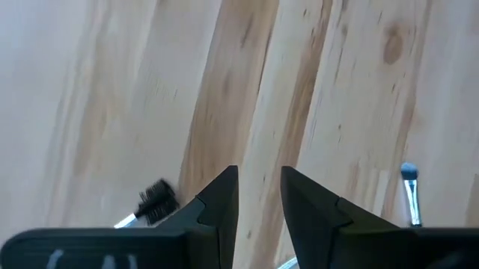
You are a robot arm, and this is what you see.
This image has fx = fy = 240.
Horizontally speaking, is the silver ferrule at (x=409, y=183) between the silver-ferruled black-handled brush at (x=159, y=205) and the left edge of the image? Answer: No.
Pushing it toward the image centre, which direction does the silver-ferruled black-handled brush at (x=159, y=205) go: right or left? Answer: Right.
